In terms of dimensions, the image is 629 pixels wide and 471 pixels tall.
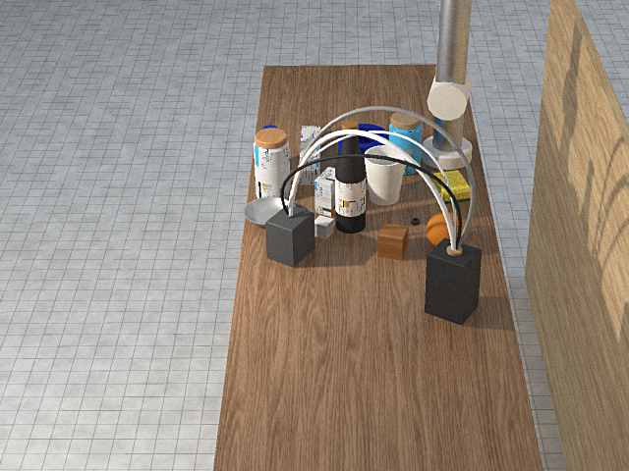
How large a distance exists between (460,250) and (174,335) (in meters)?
1.311

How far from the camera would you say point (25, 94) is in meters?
4.447

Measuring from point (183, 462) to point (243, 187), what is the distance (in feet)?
4.113

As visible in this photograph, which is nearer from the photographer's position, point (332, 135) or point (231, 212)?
point (332, 135)

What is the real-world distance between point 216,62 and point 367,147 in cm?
218.5

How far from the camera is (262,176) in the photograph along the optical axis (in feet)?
8.030

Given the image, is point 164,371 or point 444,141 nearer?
point 444,141

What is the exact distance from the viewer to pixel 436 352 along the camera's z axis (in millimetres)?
2064

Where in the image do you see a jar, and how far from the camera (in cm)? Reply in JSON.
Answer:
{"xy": [271, 163], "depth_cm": 242.5}

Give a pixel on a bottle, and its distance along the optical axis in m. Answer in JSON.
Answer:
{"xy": [350, 185], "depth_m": 2.324}

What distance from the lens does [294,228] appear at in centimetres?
224.8

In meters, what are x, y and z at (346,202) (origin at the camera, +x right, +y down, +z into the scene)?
(0.063, -0.064, 2.346)

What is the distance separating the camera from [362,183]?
2333 mm

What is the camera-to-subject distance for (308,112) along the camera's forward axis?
2827mm

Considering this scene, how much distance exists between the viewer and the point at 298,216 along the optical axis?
7.486 feet

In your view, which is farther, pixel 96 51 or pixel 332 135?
pixel 96 51

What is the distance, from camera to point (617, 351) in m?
2.243

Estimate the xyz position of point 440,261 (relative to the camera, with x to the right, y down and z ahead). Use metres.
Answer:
(0.219, 0.045, 2.080)

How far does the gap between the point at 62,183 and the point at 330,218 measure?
5.744 ft
